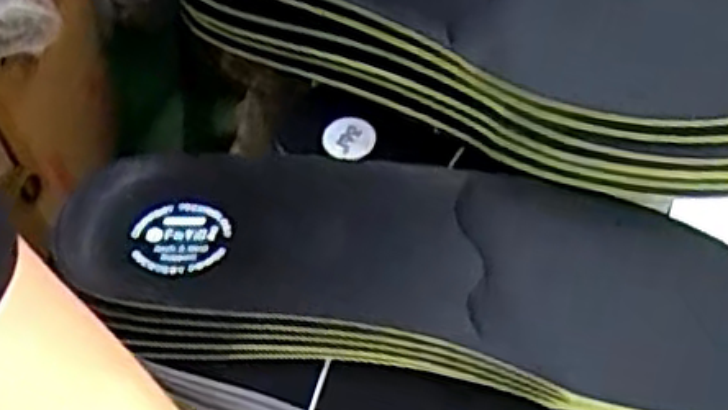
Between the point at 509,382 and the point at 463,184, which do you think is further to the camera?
the point at 463,184

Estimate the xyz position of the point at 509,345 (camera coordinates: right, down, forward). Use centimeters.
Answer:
(5.7, 5.5, 38.6)

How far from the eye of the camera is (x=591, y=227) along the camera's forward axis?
43.1 centimetres

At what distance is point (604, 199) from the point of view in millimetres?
437

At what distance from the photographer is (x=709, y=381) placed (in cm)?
38.0

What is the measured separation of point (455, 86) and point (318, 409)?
0.494 ft

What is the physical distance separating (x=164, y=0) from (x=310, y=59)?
141.0 cm

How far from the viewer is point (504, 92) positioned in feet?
1.388

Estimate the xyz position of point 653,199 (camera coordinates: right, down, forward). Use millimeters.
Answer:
(128, -3, 431)

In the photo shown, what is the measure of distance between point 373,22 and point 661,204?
15.1cm

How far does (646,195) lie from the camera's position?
43.0cm

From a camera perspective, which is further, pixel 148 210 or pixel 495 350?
pixel 148 210

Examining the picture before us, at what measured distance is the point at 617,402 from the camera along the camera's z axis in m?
0.378

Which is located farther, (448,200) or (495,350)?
(448,200)

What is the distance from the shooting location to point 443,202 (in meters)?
0.432

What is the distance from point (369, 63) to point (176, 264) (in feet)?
0.415

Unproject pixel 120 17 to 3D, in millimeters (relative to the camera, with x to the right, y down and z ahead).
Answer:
(-449, -347, 1833)

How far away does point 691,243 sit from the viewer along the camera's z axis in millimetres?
425

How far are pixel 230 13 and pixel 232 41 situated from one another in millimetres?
22

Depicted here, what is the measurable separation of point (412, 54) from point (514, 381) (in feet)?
0.491

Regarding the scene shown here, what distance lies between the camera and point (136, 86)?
6.193 feet
